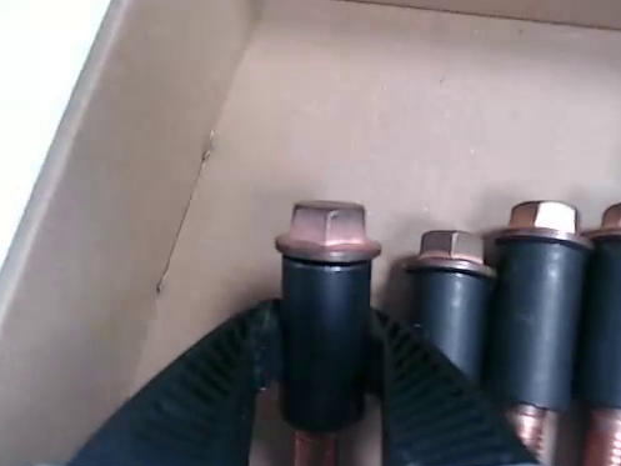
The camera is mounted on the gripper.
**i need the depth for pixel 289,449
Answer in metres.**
0.14

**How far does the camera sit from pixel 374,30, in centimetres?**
18

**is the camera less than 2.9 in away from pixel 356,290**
no

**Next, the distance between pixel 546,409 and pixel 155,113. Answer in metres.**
0.12

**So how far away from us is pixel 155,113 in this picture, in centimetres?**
15

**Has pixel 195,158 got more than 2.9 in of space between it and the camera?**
yes

